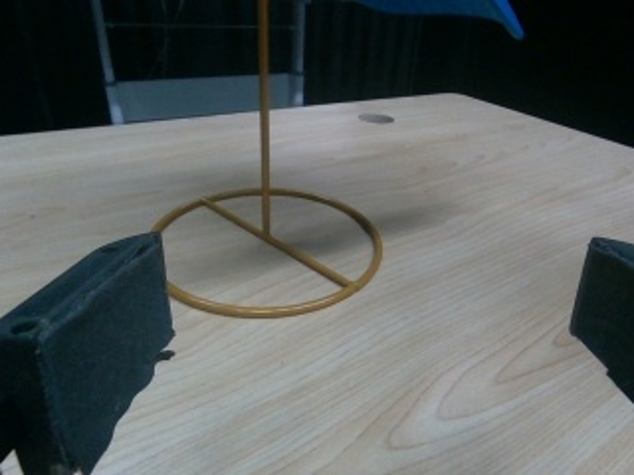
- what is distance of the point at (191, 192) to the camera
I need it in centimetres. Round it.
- From the lens, the point at (191, 192) is about 37 cm away.
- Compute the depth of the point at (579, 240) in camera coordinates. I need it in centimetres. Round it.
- Along the camera's viewing axis, the point at (579, 240) is 33 cm out.
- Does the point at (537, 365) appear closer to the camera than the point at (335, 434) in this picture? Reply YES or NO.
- NO.
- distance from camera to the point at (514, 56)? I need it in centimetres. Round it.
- The point at (514, 56) lies at roughly 149 cm from the camera.
